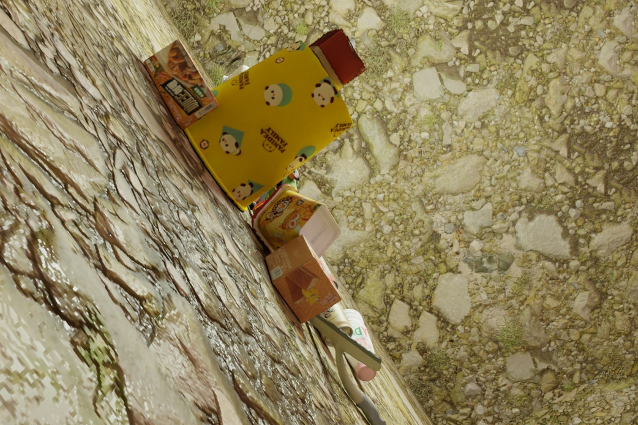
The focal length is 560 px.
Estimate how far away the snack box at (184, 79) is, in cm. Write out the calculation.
Endpoints: (160, 50), (200, 118)
Real size ≈ 13.3 cm
Apparent size = √((200 - 160)² + (118 - 50)²) = 79 px
Depth = focal length · real size / apparent size = 560 · 13.3 / 79 = 94.3 cm
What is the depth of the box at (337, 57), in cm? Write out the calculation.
Endpoints: (323, 35), (354, 78)
Real size ≈ 9.7 cm
Apparent size = √((354 - 323)² + (78 - 35)²) = 53 px
Depth = focal length · real size / apparent size = 560 · 9.7 / 53 = 102.5 cm
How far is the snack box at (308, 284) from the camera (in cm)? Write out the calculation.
Endpoints: (281, 247), (322, 312)
Real size ≈ 12.5 cm
Apparent size = √((322 - 281)² + (312 - 247)²) = 77 px
Depth = focal length · real size / apparent size = 560 · 12.5 / 77 = 90.9 cm
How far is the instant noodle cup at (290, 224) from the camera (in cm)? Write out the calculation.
Endpoints: (271, 193), (322, 256)
Real size ≈ 14.4 cm
Apparent size = √((322 - 271)² + (256 - 193)²) = 81 px
Depth = focal length · real size / apparent size = 560 · 14.4 / 81 = 99.6 cm
